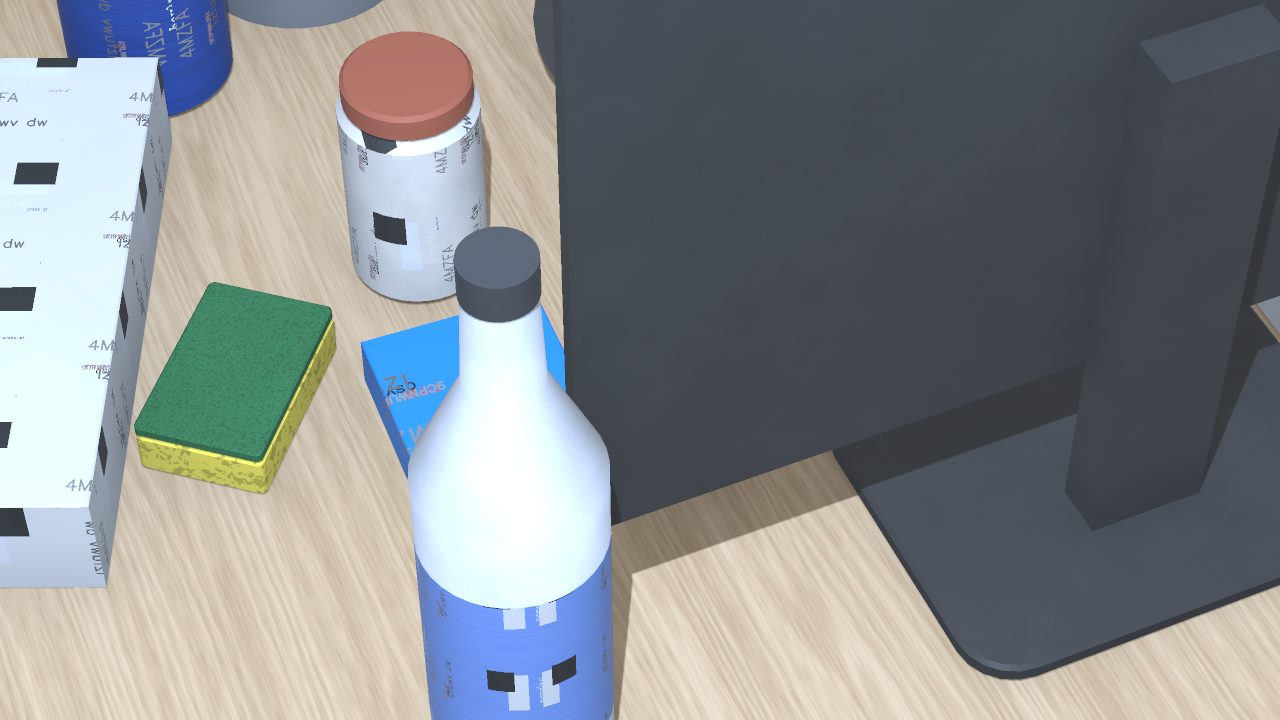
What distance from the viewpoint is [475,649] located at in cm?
113.2

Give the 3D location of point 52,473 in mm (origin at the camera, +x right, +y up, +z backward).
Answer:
(-253, -49, -1273)

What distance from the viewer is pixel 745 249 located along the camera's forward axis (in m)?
1.12

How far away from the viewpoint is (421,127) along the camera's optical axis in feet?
4.36

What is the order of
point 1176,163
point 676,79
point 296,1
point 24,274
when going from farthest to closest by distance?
1. point 296,1
2. point 24,274
3. point 1176,163
4. point 676,79

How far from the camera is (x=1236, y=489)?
4.352ft

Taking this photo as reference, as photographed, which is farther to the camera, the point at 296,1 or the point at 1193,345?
the point at 296,1

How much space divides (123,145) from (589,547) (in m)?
0.42

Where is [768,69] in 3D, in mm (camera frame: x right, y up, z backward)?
(46, 104, -1052)

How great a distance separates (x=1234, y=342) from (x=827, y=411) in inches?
10.57

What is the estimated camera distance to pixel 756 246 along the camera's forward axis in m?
1.12

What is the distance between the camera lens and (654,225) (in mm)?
1085

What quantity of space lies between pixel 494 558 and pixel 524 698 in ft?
0.29

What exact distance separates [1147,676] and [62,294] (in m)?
0.51

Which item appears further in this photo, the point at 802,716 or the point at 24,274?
the point at 24,274

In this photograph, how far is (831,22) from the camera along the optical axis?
1.05 meters

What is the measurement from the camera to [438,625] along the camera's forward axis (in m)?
1.14

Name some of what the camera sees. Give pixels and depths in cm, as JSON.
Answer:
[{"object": "jar", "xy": [410, 161], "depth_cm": 134.1}]
